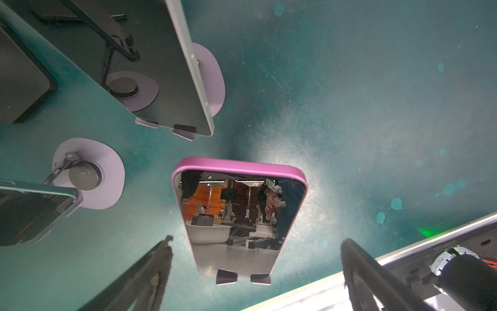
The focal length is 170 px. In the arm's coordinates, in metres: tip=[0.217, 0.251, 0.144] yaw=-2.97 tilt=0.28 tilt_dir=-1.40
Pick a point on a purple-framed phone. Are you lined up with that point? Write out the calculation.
Purple-framed phone: at (240, 201)
Going straight down, the gripper lands at: (255, 228)
Gap right in the picture ~ -0.008 m
Gap up in the picture ~ 0.023 m
Picture right, in the arm's axes = (cos(yaw), sin(yaw)) = (cos(-2.97), sin(-2.97)) = (-0.985, -0.171)
Picture up, in the arm's axes = (-sin(yaw), cos(yaw)) = (0.171, -0.985)
Move = gap right * picture right + gap up * picture up = -0.008 * (-0.985, -0.171) + 0.023 * (0.171, -0.985) = (0.012, -0.021) m
Target = tip + move = (0.217, 0.251) + (0.012, -0.021) = (0.229, 0.230) m
Distance to move = sqrt(0.012**2 + (-0.021)**2) = 0.024 m
Lined up (within 0.02 m)? 0.024 >= 0.02, so no
